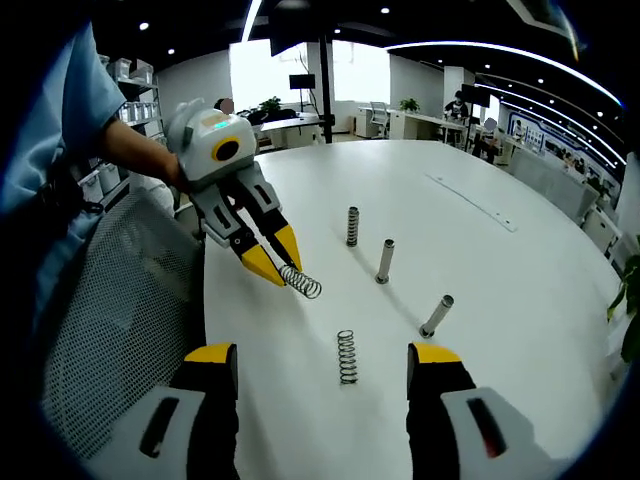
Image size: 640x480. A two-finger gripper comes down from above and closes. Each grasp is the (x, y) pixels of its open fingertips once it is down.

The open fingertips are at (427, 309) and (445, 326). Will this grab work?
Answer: Yes

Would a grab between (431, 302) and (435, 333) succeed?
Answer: Yes

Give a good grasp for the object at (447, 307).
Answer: [[431, 337], [439, 299]]

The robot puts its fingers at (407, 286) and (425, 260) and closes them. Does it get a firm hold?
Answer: No

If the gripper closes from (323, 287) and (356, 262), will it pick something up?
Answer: No

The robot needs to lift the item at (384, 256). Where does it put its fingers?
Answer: [[373, 276], [395, 252]]

